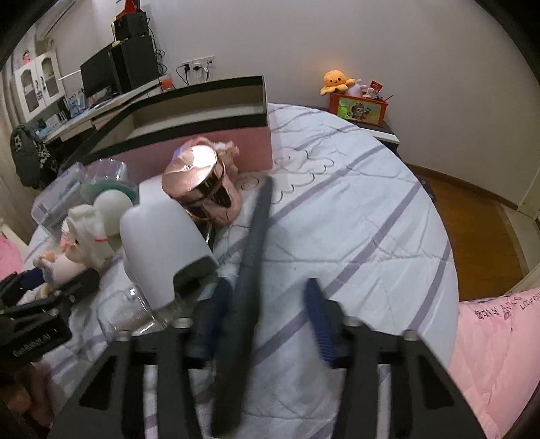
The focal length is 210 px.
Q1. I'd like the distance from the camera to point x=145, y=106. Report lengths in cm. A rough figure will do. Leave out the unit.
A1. 32

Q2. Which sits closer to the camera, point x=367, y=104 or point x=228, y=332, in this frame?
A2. point x=228, y=332

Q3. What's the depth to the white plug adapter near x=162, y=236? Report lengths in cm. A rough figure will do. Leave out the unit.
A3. 10

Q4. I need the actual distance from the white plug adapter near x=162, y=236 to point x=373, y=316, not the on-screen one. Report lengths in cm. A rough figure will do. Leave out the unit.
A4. 13

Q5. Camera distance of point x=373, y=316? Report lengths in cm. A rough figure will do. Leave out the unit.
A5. 10

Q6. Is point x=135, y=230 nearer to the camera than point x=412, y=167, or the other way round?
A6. point x=135, y=230

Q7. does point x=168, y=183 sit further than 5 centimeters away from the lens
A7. yes

